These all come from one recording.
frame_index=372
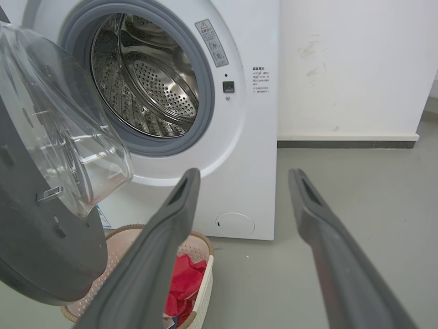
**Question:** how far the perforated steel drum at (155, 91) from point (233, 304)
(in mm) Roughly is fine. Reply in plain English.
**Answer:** My estimate is 751 millimetres.

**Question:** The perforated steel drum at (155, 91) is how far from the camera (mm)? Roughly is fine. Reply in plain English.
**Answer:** I'd say 879 millimetres.

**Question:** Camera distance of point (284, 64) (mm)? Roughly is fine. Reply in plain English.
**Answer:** Close to 926 millimetres.

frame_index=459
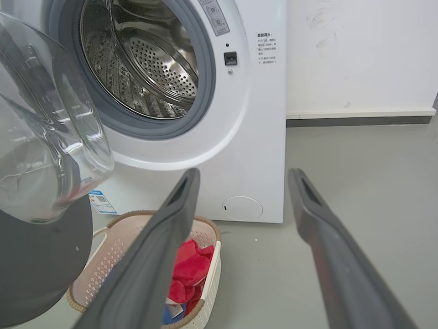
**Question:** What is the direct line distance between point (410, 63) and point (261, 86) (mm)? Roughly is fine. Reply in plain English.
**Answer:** That's roughly 831 millimetres.

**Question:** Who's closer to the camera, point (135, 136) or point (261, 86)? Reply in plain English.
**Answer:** Point (261, 86) is nearer.

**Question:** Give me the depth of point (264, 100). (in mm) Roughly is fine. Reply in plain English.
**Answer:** Maybe 413 millimetres.

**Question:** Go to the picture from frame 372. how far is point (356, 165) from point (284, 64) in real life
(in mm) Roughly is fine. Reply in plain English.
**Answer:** Roughly 539 millimetres.

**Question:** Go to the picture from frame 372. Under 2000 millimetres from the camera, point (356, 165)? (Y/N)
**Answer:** Y

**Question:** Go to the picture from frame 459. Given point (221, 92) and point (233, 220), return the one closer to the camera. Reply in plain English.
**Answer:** point (221, 92)

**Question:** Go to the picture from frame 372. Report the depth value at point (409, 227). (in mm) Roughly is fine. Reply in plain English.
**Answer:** Roughly 668 millimetres from the viewpoint.

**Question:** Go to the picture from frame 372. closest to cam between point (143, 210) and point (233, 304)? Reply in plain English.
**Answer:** Point (233, 304), I think.

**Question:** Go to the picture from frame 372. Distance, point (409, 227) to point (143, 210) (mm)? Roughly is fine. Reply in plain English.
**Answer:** That's roughly 842 millimetres.

